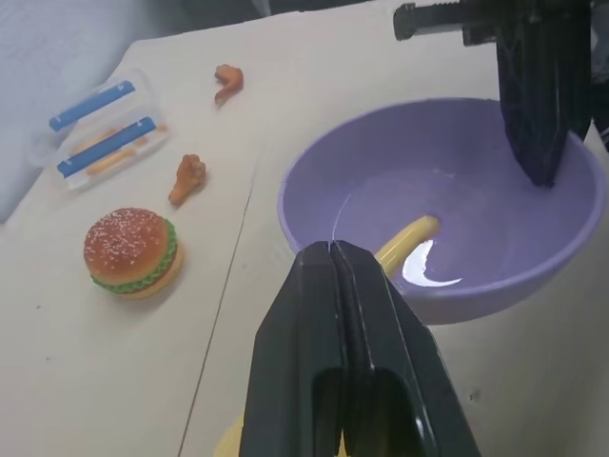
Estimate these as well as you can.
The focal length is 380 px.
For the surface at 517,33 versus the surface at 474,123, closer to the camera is the surface at 517,33.
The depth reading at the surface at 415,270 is 179 millimeters.
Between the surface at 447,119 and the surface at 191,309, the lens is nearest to the surface at 447,119.
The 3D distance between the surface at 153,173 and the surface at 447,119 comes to 390 millimeters.
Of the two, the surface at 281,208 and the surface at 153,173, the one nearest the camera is the surface at 281,208.
